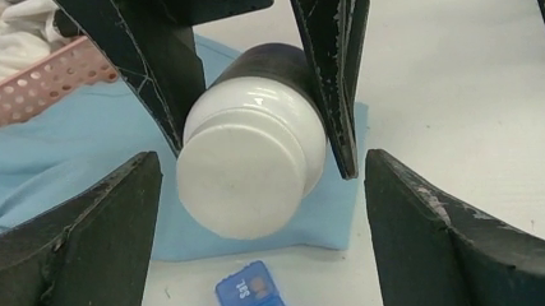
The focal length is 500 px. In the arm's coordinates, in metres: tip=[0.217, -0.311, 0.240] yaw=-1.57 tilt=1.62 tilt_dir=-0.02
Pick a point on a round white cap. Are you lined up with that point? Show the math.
Round white cap: at (241, 163)
Where the gripper would land if it went straight down: (260, 160)
Error right in the image ~ -0.004 m
Error up in the image ~ -0.003 m
Image right, in the arm's axes = (cos(yaw), sin(yaw)) = (cos(-1.57), sin(-1.57)) = (0.001, -1.000)
Image up, in the arm's axes = (-sin(yaw), cos(yaw)) = (1.000, 0.001)
Move = error right * image right + error up * image up = -0.004 * (0.001, -1.000) + (-0.003) * (1.000, 0.001) = (-0.003, 0.004) m
New position = tip + move = (0.217, -0.311) + (-0.003, 0.004) = (0.214, -0.307) m
Length of the move = sqrt((-0.003)**2 + 0.004**2) = 0.005 m
Lined up (within 0.02 m)? 0.005 < 0.02, so yes
